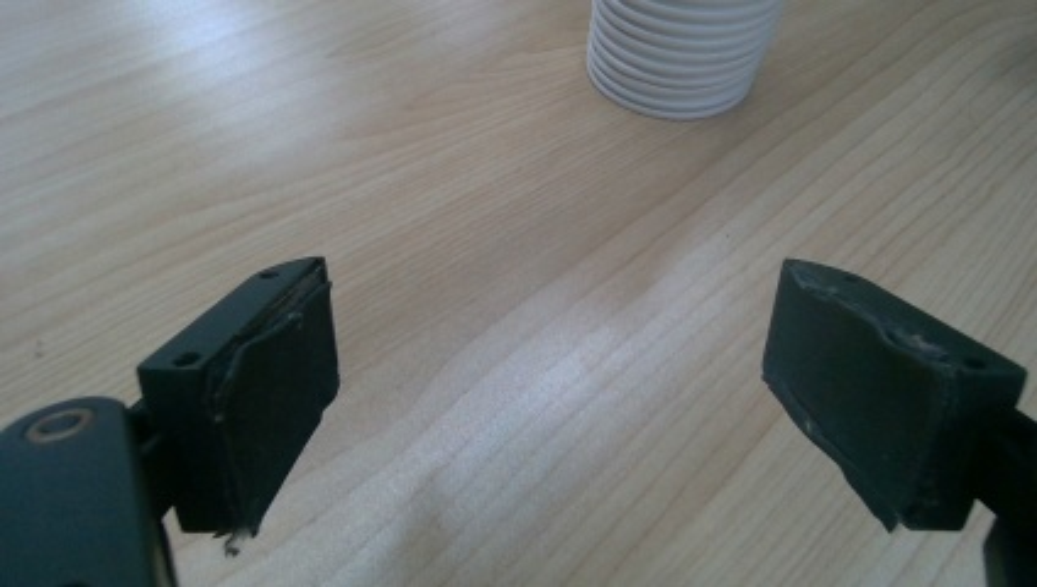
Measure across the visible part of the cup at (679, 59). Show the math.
Actual span: about 6.8 cm
Endpoints: (588, 59), (761, 59)
Span in the image = 761 - 588 = 173 px
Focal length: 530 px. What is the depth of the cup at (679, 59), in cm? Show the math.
Distance from the camera = focal length * actual span / span in the image = 530 * 6.8 / 173 = 20.8 cm
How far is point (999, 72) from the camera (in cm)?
23.4
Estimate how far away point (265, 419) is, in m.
0.076
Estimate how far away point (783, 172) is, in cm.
20.0
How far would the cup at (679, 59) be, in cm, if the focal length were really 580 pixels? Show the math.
Distance from the camera = focal length * actual span / span in the image = 580 * 6.8 / 173 = 22.8 cm
